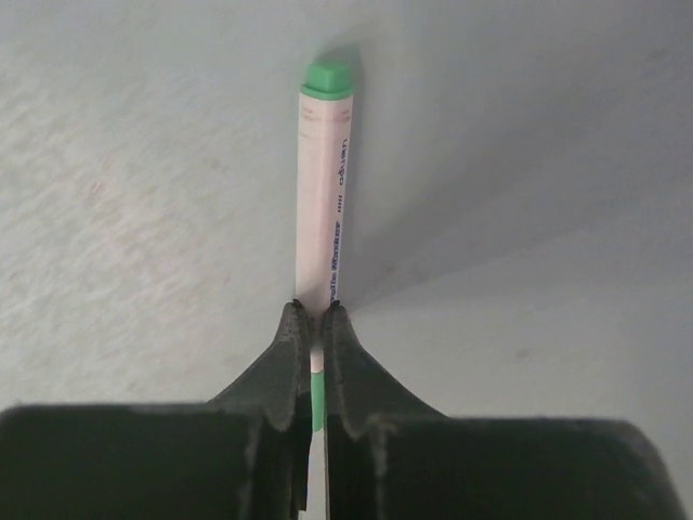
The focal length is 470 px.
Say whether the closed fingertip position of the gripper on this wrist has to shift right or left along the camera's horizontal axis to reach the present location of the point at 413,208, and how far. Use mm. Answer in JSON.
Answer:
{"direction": "right", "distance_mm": 29}

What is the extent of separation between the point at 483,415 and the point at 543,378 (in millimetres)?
28

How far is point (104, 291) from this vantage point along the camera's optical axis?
5.63 inches

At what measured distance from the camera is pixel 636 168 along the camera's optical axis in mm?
139

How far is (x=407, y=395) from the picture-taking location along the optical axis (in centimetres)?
7.9

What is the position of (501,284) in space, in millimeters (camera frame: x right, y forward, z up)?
(51, 156, -8)

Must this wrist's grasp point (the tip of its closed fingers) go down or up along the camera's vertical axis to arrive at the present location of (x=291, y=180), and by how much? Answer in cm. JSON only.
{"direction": "up", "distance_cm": 3.9}

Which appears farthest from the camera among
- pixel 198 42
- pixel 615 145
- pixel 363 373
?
pixel 615 145

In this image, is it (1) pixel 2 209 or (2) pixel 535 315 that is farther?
(2) pixel 535 315

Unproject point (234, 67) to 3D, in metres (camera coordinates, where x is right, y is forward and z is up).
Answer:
(-0.028, 0.114, 0.047)

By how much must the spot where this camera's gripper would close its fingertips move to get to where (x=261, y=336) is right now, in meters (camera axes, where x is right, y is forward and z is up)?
(-0.020, 0.009, -0.009)

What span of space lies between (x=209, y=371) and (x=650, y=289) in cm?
15.5

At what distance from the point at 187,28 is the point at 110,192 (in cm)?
4.9

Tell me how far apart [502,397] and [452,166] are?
0.328 ft

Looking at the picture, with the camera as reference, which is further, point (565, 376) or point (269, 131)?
point (565, 376)

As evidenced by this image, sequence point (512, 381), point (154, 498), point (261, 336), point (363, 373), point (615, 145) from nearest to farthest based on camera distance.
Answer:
1. point (154, 498)
2. point (363, 373)
3. point (615, 145)
4. point (261, 336)
5. point (512, 381)

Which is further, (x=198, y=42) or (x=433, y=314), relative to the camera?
(x=433, y=314)

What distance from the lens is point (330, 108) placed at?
113 millimetres

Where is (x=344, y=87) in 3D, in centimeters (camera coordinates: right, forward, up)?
(0.0, 11.3, 4.2)

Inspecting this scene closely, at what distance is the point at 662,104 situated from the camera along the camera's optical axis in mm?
130

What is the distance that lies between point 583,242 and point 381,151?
0.073 m

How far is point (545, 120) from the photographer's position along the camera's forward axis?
12.9cm

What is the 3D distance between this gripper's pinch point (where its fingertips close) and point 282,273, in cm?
1.7

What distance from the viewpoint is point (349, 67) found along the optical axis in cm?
11.3

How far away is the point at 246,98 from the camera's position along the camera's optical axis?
4.63 inches

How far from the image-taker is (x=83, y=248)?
135mm

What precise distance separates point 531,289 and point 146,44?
13.5 centimetres
